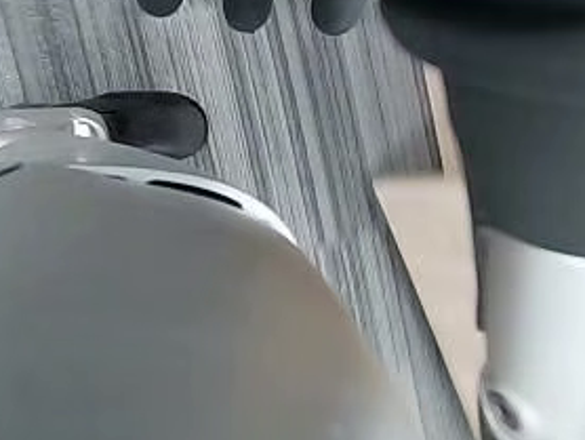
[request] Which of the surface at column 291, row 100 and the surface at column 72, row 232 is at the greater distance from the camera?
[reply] The surface at column 291, row 100.
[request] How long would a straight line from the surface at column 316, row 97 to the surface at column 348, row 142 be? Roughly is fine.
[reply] 5 centimeters.
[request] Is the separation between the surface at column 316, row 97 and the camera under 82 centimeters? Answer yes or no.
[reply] Yes.
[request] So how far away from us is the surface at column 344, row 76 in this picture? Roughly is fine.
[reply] 66 centimeters.
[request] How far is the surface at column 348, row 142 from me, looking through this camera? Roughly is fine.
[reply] 67 centimeters.
